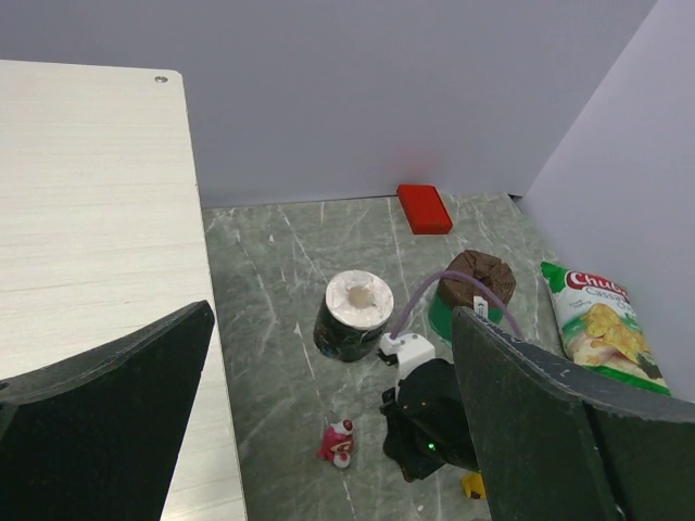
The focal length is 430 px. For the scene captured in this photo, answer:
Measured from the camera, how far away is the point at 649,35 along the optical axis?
744 millimetres

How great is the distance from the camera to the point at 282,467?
531 millimetres

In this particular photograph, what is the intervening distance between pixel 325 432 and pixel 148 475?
496 mm

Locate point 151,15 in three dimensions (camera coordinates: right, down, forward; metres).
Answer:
(-0.252, -0.320, 0.544)

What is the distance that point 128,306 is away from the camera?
0.809ft

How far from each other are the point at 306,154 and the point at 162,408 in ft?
2.375

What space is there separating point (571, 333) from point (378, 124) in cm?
50.2

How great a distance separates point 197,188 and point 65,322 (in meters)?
0.134

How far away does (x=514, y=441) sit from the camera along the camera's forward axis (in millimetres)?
91

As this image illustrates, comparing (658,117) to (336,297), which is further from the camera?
(658,117)

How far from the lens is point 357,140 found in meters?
0.803

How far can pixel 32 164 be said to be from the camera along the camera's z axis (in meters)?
0.303

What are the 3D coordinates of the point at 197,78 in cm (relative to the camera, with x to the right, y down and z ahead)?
(-22.1, -27.4, 62.6)

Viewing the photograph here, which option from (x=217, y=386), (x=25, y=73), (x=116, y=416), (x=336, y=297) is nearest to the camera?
(x=116, y=416)

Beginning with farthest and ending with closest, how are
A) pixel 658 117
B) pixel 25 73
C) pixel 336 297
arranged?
pixel 658 117
pixel 336 297
pixel 25 73

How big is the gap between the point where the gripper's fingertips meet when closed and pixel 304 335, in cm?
52.3

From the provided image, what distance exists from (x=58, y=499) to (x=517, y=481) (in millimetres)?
89

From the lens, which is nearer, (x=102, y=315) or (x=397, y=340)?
(x=102, y=315)

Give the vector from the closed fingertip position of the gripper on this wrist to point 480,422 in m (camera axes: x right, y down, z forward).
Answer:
(0.042, 0.025, -0.035)

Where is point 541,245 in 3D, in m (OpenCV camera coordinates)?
(0.432, -0.039, 0.935)

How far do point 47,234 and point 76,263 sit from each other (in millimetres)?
31

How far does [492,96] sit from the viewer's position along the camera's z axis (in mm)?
804

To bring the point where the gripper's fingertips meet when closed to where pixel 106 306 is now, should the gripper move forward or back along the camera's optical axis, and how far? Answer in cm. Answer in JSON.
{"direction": "forward", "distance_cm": 9.4}

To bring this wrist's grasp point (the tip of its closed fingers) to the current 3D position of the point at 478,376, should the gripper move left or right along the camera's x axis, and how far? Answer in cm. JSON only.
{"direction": "right", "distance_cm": 4.2}

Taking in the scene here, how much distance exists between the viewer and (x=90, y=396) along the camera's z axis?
8.1cm

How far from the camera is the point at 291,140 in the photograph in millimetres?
761

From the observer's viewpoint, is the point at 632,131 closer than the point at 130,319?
No
